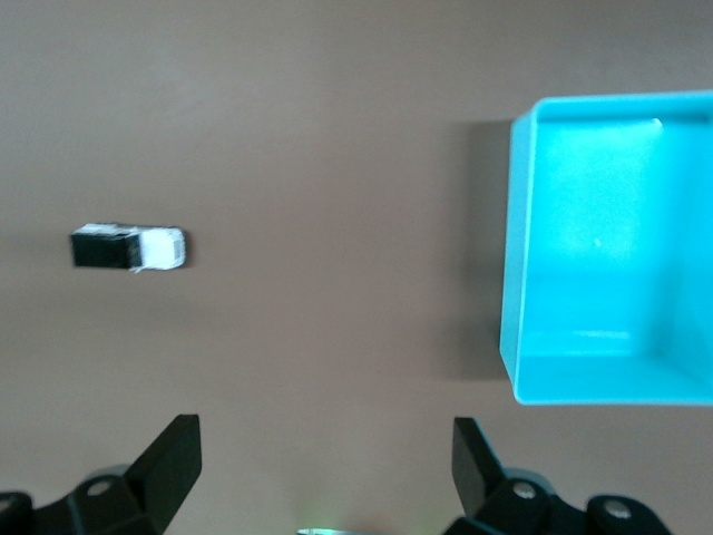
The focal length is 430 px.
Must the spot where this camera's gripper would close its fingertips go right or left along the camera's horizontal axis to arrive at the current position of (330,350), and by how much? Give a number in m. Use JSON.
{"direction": "left", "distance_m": 0.028}

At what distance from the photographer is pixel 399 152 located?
51.1cm

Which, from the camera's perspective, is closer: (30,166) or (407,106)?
(407,106)

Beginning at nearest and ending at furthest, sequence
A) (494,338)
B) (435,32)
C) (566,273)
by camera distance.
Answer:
(435,32)
(566,273)
(494,338)

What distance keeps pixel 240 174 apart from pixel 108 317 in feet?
0.877

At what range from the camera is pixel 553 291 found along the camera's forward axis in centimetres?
52.8

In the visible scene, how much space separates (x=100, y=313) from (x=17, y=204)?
17.1 centimetres

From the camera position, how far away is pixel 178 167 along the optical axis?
52.6 cm

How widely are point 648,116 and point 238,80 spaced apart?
1.500 feet

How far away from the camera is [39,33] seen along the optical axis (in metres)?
0.498

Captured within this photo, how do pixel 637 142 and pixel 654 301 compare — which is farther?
pixel 654 301

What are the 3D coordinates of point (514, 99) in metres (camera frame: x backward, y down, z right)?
(-0.494, -0.195, 0.178)

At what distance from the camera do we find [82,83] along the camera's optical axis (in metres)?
0.508

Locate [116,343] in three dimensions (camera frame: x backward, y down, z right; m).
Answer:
(-0.584, 0.102, -0.331)

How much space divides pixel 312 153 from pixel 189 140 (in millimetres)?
149

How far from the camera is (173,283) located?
0.559 meters

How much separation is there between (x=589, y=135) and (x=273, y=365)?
476mm

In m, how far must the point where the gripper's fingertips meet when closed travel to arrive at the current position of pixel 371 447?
0.482

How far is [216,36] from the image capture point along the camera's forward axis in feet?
1.607

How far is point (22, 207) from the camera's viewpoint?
546 mm

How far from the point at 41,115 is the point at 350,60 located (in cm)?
38.0

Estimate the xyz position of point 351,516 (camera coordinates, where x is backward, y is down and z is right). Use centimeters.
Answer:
(-63.7, 36.8, -1.1)

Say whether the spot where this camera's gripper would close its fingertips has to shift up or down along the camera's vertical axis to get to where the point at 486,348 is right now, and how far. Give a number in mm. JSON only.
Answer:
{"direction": "down", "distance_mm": 44}

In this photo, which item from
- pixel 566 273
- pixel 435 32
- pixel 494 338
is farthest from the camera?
pixel 494 338

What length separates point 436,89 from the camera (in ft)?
1.617

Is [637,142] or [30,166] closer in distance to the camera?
[637,142]

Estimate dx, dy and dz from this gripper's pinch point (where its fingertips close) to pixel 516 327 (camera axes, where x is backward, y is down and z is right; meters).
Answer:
(-0.293, 0.002, 0.178)
